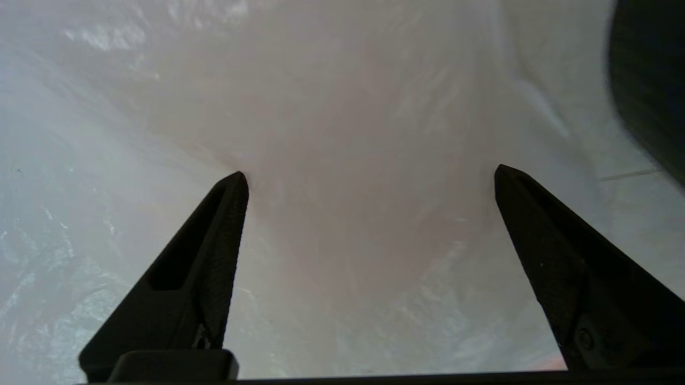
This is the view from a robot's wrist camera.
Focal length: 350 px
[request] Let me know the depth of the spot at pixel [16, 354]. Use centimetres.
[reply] 19.2 centimetres
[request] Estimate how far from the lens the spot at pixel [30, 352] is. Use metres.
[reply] 0.193 metres
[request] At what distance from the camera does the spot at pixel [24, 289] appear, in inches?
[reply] 7.4 inches
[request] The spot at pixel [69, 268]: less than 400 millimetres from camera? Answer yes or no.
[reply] yes
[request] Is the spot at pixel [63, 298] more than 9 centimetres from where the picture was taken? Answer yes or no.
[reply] yes
